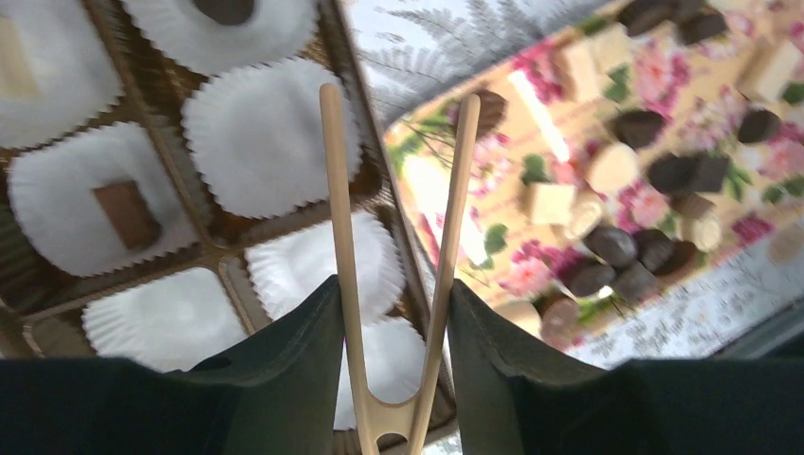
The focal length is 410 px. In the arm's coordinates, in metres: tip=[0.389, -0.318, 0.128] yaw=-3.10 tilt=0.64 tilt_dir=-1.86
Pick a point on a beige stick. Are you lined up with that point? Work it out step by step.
Beige stick: at (470, 106)
Spot straight below the gripper: (359, 218)
Error right in the picture ≈ 0.019 m
Error up in the picture ≈ 0.061 m
Picture right, in the arm's axes = (cos(yaw), sin(yaw)) = (cos(-3.10), sin(-3.10)) = (-0.999, -0.042)
Picture up, in the arm's axes = (-sin(yaw), cos(yaw)) = (0.042, -0.999)
Move = error right × picture right + error up × picture up = 0.019 × (-0.999, -0.042) + 0.061 × (0.042, -0.999) = (-0.016, -0.062) m
New position = tip + move = (0.389, -0.318) + (-0.016, -0.062) = (0.373, -0.380) m
Length of the move = √((-0.016)² + (-0.062)²) = 0.064 m
Lined up (within 0.02 m)? 0.064 ≥ 0.02, so no
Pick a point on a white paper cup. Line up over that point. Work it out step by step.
White paper cup: at (252, 113)
Spot straight below the gripper: (359, 218)
Error right in the picture ≈ -0.056 m
Error up in the picture ≈ 0.060 m
Picture right, in the arm's axes = (cos(yaw), sin(yaw)) = (cos(-3.10), sin(-3.10)) = (-0.999, -0.042)
Picture up, in the arm's axes = (-sin(yaw), cos(yaw)) = (0.042, -0.999)
Move = error right × picture right + error up × picture up = -0.056 × (-0.999, -0.042) + 0.060 × (0.042, -0.999) = (0.058, -0.058) m
New position = tip + move = (0.389, -0.318) + (0.058, -0.058) = (0.447, -0.376) m
Length of the move = √(0.058² + (-0.058)²) = 0.082 m
Lined up before moving (within 0.02 m)? 0.082 ≥ 0.02, so no
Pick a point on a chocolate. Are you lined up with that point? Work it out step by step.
Chocolate: at (118, 196)
Spot straight below the gripper: (359, 218)
Error right in the picture ≈ -0.125 m
Error up in the picture ≈ 0.018 m
Picture right, in the arm's axes = (cos(yaw), sin(yaw)) = (cos(-3.10), sin(-3.10)) = (-0.999, -0.042)
Picture up, in the arm's axes = (-sin(yaw), cos(yaw)) = (0.042, -0.999)
Move = error right × picture right + error up × picture up = -0.125 × (-0.999, -0.042) + 0.018 × (0.042, -0.999) = (0.126, -0.013) m
New position = tip + move = (0.389, -0.318) + (0.126, -0.013) = (0.515, -0.331) m
Length of the move = √(0.126² + (-0.013)²) = 0.127 m
Lined up (within 0.02 m)? 0.127 ≥ 0.02, so no
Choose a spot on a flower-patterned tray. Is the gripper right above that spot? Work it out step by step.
Flower-patterned tray: at (677, 82)
Spot straight below the gripper: (359, 218)
Error right in the picture ≈ 0.220 m
Error up in the picture ≈ 0.083 m
Picture right, in the arm's axes = (cos(yaw), sin(yaw)) = (cos(-3.10), sin(-3.10)) = (-0.999, -0.042)
Picture up, in the arm's axes = (-sin(yaw), cos(yaw)) = (0.042, -0.999)
Move = error right × picture right + error up × picture up = 0.220 × (-0.999, -0.042) + 0.083 × (0.042, -0.999) = (-0.216, -0.092) m
New position = tip + move = (0.389, -0.318) + (-0.216, -0.092) = (0.173, -0.410) m
Length of the move = √((-0.216)² + (-0.092)²) = 0.235 m
Lined up (within 0.02 m)? 0.235 ≥ 0.02, so no
